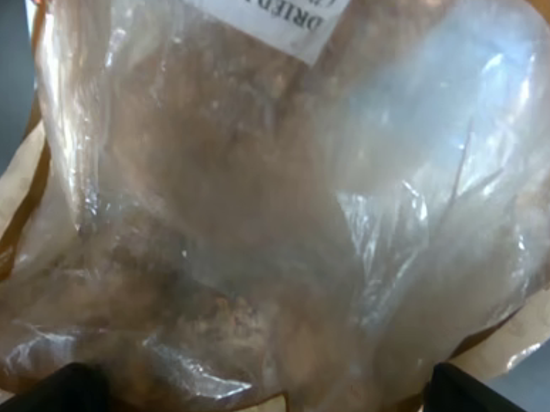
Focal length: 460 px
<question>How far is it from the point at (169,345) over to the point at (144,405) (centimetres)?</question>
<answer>The distance is about 1.3 cm.</answer>
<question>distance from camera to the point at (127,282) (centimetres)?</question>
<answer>Somewhere near 9.8 cm.</answer>
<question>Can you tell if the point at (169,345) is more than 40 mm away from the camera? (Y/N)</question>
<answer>Y</answer>
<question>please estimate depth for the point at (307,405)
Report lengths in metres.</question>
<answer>The point at (307,405) sits about 0.095 m away.</answer>
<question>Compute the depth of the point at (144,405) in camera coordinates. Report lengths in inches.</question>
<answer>Close to 3.6 in.</answer>
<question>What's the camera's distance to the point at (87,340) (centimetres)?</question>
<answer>Somewhere near 9.5 cm.</answer>
